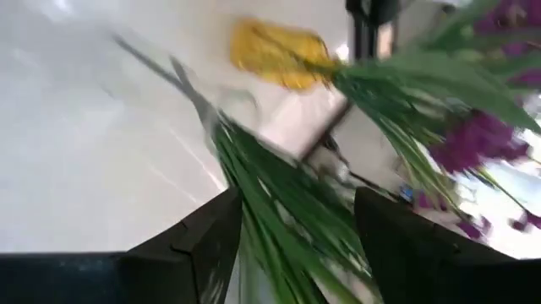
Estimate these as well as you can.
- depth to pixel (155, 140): 0.303 metres
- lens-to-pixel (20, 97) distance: 0.197 metres
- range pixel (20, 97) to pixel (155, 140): 0.122 metres
